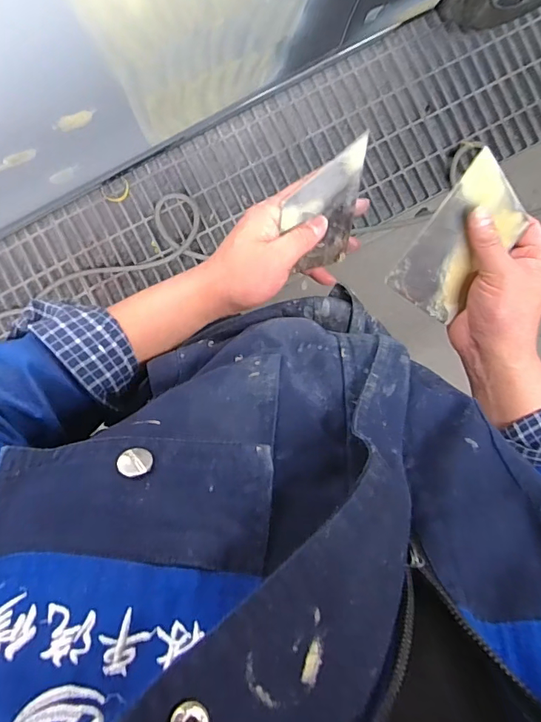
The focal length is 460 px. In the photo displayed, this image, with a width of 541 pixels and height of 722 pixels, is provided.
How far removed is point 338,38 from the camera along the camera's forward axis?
94.9 centimetres

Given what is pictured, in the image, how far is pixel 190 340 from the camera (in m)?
0.360

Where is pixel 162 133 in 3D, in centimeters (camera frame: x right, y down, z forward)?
(-22.4, -47.3, 94.5)

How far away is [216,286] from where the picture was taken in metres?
0.351

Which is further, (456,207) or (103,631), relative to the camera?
(456,207)

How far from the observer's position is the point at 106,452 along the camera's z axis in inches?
7.64

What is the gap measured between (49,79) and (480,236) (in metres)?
0.654

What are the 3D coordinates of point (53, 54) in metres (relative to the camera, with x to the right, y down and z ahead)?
(-0.298, -0.421, 0.624)

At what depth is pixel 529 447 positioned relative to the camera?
35.9 cm

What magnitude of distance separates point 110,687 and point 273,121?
4.664 ft

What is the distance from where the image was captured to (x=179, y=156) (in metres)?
1.323

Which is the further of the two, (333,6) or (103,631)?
(333,6)

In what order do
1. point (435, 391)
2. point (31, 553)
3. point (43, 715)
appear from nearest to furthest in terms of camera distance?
point (43, 715) < point (31, 553) < point (435, 391)

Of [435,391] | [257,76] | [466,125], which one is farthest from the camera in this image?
[466,125]

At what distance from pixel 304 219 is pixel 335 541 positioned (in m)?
0.265

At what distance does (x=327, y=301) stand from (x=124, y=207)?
1.105 metres

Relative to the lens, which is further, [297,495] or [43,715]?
[297,495]

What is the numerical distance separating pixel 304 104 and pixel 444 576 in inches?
54.69

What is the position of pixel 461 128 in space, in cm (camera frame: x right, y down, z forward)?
(54.7, -66.5, 130.5)

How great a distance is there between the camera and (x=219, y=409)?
243 millimetres

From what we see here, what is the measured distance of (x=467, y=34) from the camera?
4.156 ft

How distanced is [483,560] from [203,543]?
0.415 feet

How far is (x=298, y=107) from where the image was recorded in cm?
130.8
